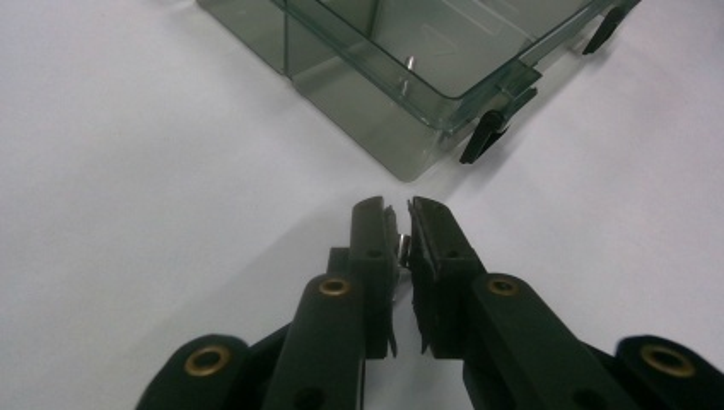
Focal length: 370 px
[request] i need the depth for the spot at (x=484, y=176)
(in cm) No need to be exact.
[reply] 14
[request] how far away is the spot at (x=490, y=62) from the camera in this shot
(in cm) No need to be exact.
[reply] 13
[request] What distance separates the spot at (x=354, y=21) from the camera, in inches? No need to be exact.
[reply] 6
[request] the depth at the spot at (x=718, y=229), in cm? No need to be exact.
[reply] 15
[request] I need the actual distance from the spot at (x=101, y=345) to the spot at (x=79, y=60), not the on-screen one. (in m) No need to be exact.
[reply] 0.10
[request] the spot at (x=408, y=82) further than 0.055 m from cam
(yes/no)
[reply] yes
